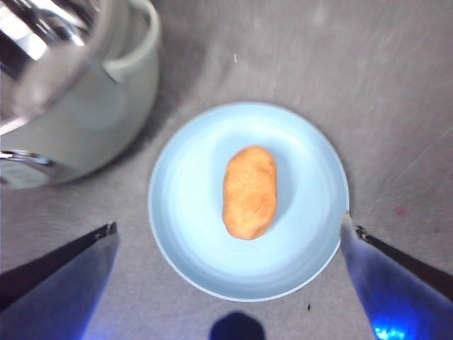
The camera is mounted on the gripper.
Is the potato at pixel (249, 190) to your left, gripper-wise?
No.

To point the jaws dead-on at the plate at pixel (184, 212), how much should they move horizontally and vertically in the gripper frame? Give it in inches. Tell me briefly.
Go 2.0 inches left and 3.7 inches down.

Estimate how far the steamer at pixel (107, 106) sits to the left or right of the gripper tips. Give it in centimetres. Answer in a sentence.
The arm's lateral step to align the jaws with the steamer at pixel (107, 106) is 11.0 centimetres left.

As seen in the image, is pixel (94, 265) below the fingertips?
Yes.

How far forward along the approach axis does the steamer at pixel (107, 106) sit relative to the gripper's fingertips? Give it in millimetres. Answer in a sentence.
Along the gripper's pointing direction, the steamer at pixel (107, 106) lies ahead of the fingertips by 169 millimetres.

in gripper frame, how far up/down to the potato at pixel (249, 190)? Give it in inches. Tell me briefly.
It's 1.9 inches down in the gripper's frame.

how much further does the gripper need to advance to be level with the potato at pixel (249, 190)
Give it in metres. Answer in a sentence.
The approach-axis offset between the TCP and the potato at pixel (249, 190) is 0.143 metres.

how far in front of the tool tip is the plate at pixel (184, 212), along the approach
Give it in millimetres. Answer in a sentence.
The remaining forward travel before the fingers are even with the plate at pixel (184, 212) is 184 millimetres.

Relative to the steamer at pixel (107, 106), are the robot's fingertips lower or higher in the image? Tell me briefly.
The robot's fingertips are lower in the image.

